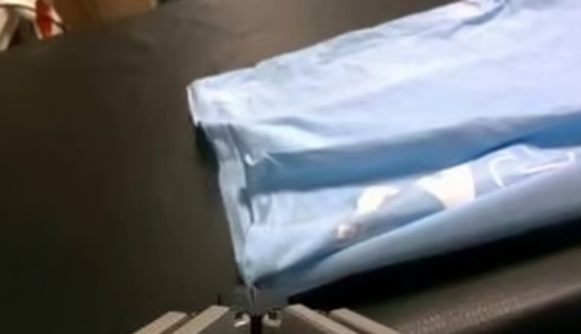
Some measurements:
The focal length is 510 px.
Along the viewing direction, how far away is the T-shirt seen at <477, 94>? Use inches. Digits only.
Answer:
13.9
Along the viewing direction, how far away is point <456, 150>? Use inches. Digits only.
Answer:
12.3
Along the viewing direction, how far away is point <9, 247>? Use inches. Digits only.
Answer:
12.6
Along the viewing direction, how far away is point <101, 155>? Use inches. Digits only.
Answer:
15.5
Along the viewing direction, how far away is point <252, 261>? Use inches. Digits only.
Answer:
10.4
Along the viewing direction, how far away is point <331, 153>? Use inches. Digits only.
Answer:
12.2
